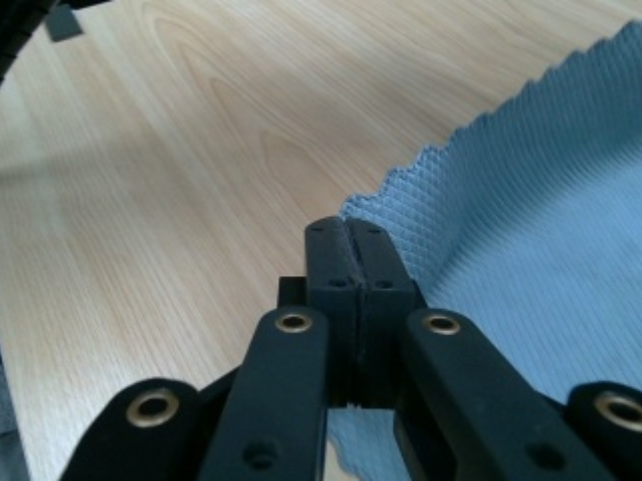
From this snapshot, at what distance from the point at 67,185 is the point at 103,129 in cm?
4.2

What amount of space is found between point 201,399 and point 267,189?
151mm

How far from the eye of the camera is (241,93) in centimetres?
24.8

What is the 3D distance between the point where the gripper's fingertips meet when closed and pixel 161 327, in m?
0.084

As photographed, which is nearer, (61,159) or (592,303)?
(592,303)

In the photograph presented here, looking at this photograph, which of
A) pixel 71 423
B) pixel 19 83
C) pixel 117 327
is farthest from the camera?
pixel 19 83

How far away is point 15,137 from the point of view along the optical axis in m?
0.221

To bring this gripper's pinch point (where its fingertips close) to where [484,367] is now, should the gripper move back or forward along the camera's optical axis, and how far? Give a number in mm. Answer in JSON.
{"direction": "back", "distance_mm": 51}

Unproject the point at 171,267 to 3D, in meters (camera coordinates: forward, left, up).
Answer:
(0.176, 0.061, -0.011)

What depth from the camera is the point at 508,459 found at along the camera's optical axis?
47 mm

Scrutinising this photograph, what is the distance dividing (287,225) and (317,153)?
0.048m

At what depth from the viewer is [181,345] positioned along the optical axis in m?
0.156

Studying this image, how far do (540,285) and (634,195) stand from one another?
7.1 centimetres

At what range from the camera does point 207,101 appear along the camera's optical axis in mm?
243

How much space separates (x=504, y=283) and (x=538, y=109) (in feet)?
0.241

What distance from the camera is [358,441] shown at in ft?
0.376

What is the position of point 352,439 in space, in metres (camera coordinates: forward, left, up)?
(0.115, -0.008, -0.053)

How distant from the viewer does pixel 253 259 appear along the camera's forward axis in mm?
179

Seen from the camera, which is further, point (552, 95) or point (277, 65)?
point (277, 65)

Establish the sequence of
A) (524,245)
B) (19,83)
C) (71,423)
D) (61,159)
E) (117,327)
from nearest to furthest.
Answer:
(71,423)
(117,327)
(524,245)
(61,159)
(19,83)

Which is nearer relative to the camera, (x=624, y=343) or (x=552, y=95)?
(x=624, y=343)

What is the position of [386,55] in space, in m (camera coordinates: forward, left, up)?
(0.276, -0.041, 0.117)

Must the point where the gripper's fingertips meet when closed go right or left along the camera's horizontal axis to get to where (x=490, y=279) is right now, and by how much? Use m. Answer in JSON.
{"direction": "right", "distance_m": 0.061}

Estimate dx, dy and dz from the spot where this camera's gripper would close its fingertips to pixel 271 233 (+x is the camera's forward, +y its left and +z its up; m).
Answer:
(0.075, 0.026, 0.009)

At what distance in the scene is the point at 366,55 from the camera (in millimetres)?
275

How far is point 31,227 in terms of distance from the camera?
0.186m

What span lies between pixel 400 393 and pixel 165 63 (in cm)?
25.7
